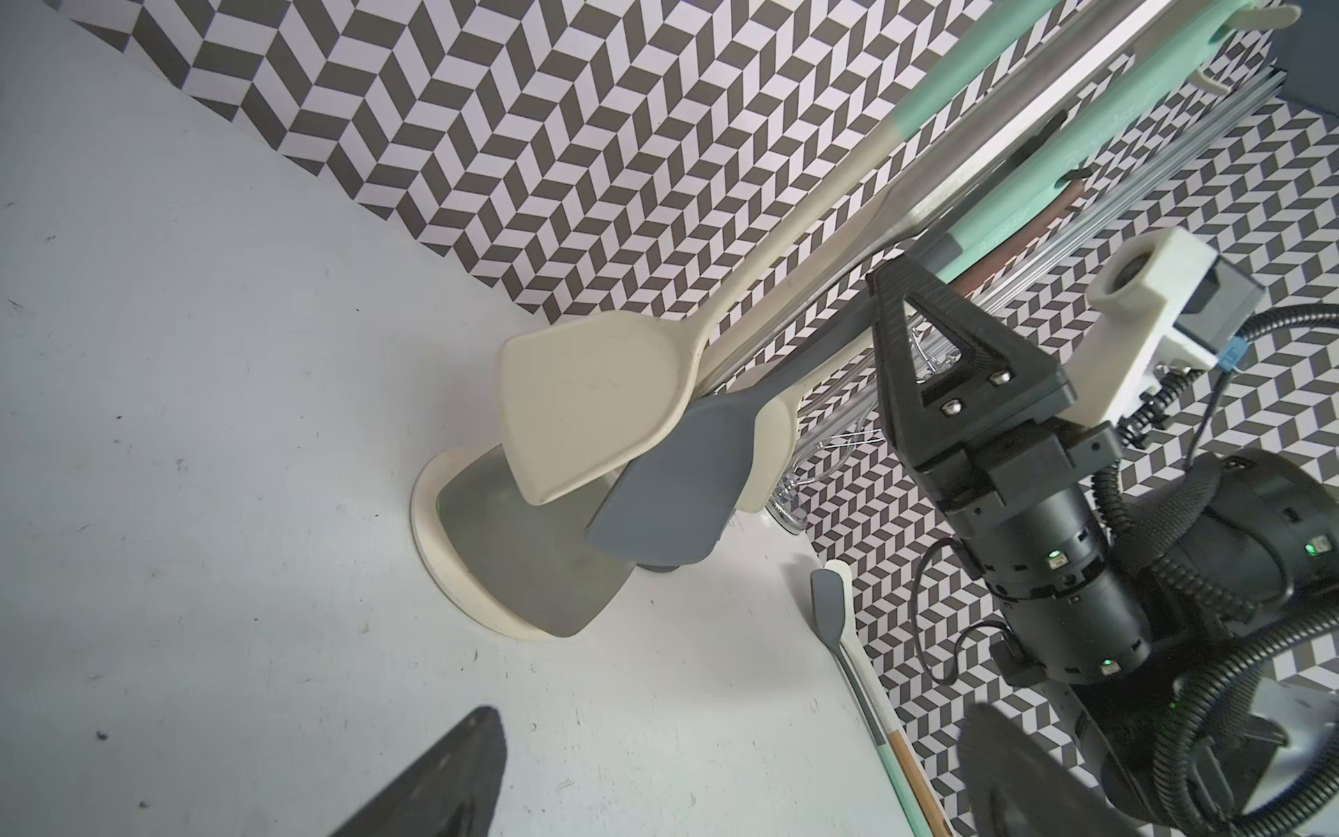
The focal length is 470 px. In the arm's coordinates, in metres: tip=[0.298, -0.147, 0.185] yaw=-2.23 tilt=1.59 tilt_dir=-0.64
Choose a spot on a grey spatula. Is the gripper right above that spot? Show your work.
Grey spatula: pixel (662, 518)
Spot straight below the gripper: below the picture
Offset right in the picture ≈ 0.023 m
Offset up in the picture ≈ 0.153 m
Picture right, in the arm's axes = (cos(yaw), sin(yaw)) = (cos(-2.23), sin(-2.23)) = (-0.612, -0.790)
Picture up, in the arm's axes = (-sin(yaw), cos(yaw)) = (0.790, -0.612)
Move = offset right · picture right + offset up · picture up = 0.023 · (-0.612, -0.790) + 0.153 · (0.790, -0.612) = (0.107, -0.112) m
Goal = tip + move = (0.298, -0.147) + (0.107, -0.112) = (0.405, -0.259) m
Distance to move = √(0.107² + (-0.112)²) = 0.155 m
Lined up (within 0.02 m)? 0.155 ≥ 0.02, so no
